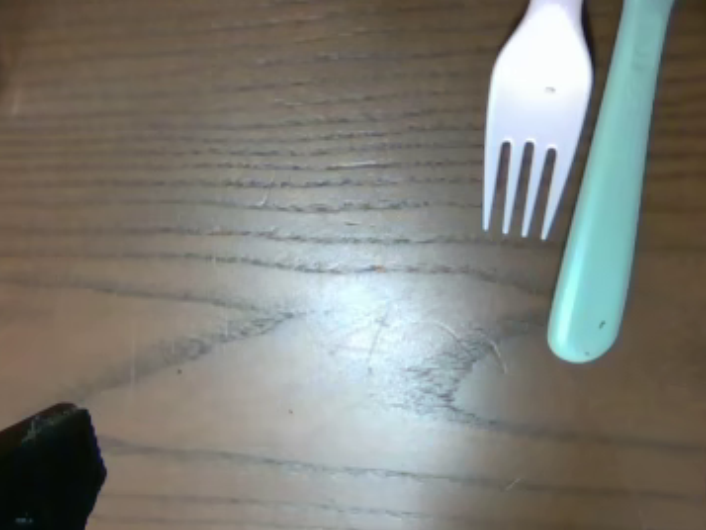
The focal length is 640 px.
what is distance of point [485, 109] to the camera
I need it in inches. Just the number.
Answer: 6.6
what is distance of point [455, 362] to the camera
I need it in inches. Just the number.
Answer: 8.0
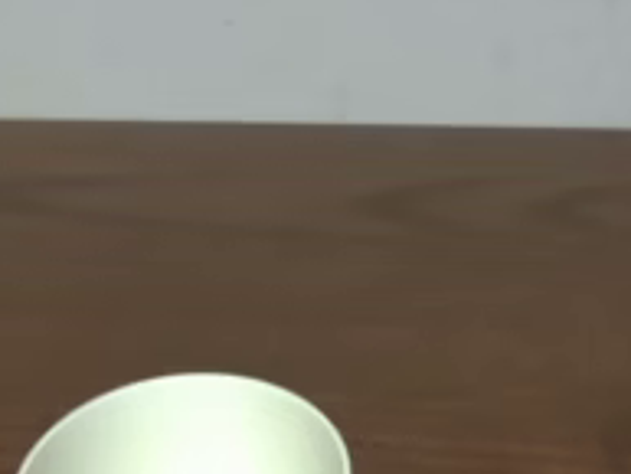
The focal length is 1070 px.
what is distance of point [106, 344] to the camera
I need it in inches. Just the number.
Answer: 17.1
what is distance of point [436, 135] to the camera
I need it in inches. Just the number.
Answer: 23.8
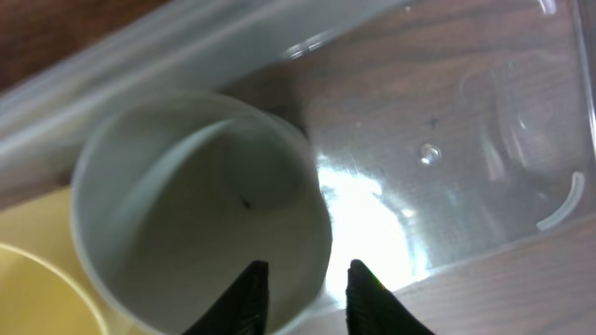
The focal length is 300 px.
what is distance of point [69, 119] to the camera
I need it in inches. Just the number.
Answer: 6.5
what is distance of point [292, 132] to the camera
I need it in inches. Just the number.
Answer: 6.5
